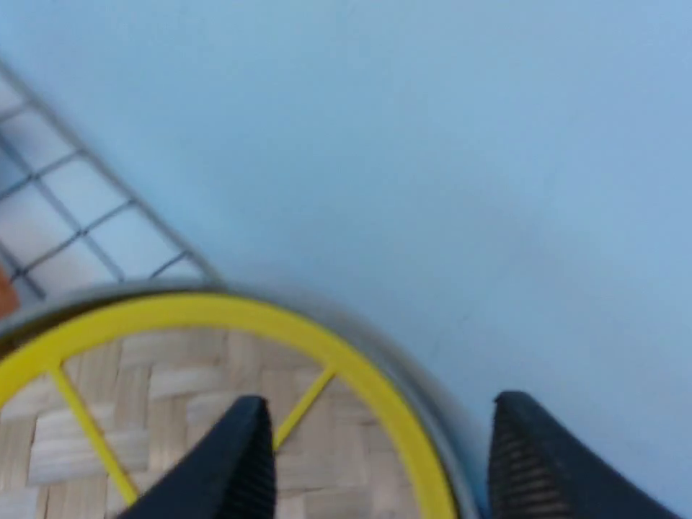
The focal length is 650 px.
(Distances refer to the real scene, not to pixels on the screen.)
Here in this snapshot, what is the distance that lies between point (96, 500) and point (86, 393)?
0.140 ft

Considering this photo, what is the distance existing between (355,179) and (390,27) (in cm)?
7.7

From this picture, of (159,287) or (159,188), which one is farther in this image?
(159,188)

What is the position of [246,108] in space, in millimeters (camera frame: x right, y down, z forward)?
(-46, -70, 307)

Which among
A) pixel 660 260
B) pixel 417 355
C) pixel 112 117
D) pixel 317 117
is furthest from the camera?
pixel 112 117

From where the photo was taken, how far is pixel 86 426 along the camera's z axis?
0.850 ft

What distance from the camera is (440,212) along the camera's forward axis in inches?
10.54

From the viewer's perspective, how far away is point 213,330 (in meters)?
0.28

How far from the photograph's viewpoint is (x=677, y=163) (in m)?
0.19

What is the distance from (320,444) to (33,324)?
0.449 feet

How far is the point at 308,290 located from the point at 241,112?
10.8 centimetres

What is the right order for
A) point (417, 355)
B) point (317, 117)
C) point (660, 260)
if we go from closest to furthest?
1. point (660, 260)
2. point (317, 117)
3. point (417, 355)

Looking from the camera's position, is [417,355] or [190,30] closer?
[190,30]

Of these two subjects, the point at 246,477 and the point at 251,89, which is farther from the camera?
the point at 251,89

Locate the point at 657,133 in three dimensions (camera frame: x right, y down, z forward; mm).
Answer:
(90, -36, 189)

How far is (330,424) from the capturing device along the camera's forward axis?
0.26 m

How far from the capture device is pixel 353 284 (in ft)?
1.11

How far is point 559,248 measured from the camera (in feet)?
0.78

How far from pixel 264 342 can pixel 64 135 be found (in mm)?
229

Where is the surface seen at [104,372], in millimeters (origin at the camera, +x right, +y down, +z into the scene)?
(-99, 46, 270)

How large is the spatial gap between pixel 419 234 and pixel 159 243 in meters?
0.19

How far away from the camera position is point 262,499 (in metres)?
0.11

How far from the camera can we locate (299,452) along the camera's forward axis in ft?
0.81
